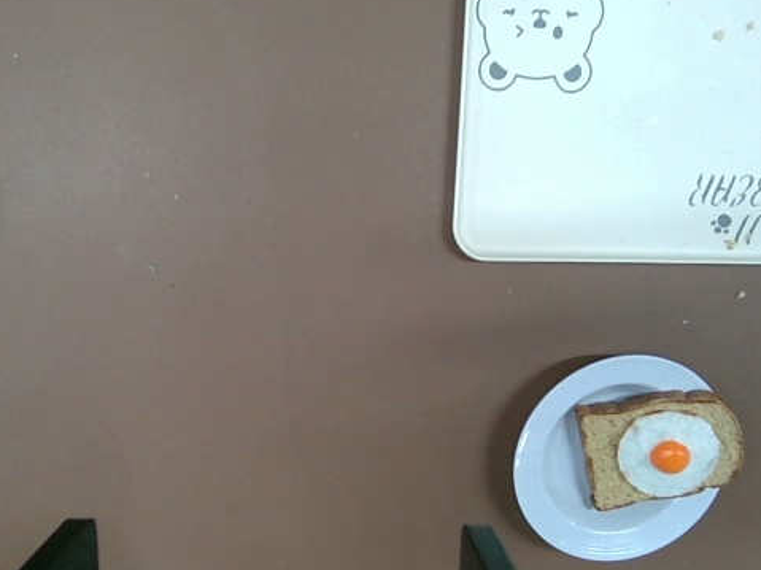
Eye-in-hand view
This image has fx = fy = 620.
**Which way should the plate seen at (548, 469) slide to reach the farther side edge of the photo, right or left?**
Left

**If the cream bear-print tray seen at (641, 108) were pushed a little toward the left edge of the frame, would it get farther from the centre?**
No

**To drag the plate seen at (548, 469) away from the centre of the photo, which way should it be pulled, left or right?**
Right

